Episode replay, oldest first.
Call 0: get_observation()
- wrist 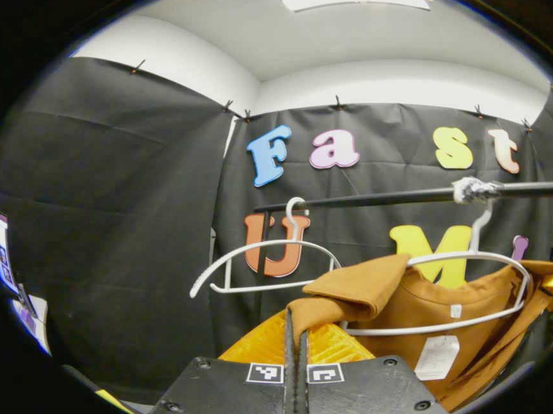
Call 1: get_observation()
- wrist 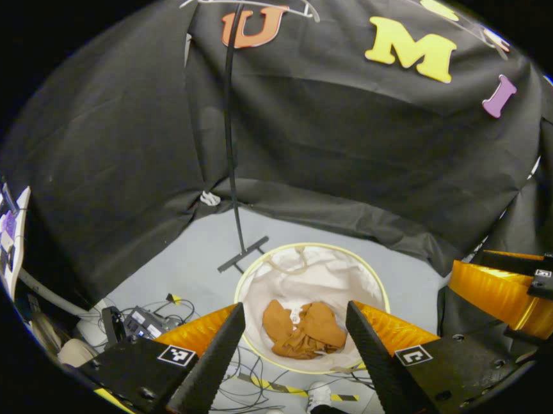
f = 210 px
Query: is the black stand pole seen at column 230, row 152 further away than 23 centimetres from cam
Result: Yes.
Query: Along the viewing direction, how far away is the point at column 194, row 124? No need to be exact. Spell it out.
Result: Eighty-eight centimetres.
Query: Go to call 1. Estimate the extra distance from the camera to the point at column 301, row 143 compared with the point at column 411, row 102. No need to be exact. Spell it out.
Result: Thirty-one centimetres.
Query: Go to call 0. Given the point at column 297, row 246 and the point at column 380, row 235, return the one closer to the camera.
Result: The point at column 380, row 235.
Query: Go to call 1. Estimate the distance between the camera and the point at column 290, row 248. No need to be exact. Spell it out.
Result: Fifty-five centimetres.
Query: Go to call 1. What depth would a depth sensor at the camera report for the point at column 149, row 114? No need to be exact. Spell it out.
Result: Sixty-eight centimetres.
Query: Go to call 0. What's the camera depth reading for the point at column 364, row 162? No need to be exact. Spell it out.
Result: Seventy-six centimetres.
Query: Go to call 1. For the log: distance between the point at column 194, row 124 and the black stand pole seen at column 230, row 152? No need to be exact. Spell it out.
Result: Fifty-one centimetres.
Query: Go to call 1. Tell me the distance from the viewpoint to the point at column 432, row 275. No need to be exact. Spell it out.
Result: Eighty-five centimetres.
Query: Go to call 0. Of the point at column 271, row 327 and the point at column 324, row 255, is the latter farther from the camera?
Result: Yes.
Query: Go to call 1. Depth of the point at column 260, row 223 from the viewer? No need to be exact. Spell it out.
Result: One hundred fifteen centimetres.
